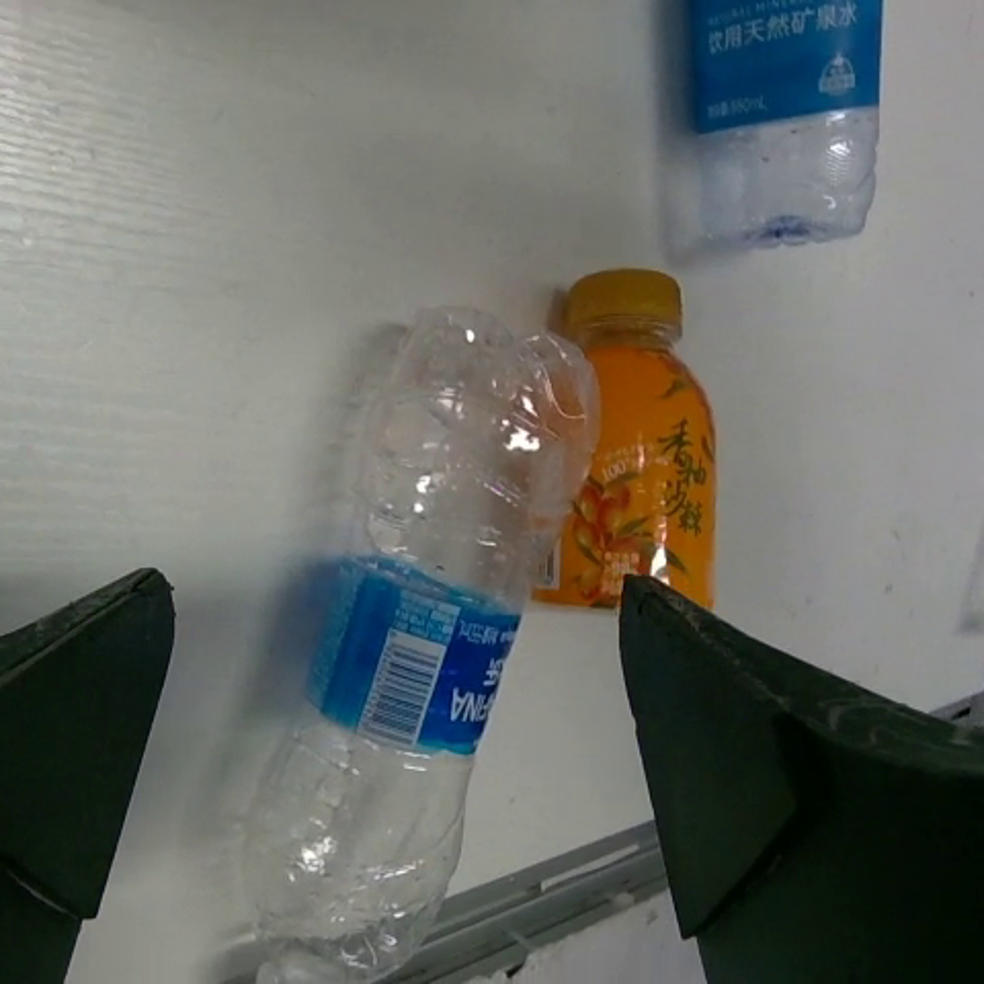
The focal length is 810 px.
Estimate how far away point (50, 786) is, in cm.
10.1
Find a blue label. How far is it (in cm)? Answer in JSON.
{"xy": [775, 60], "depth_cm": 27.5}
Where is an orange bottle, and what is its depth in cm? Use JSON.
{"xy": [644, 511], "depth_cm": 25.1}
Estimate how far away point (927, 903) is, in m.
0.061
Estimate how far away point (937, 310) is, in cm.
48.7
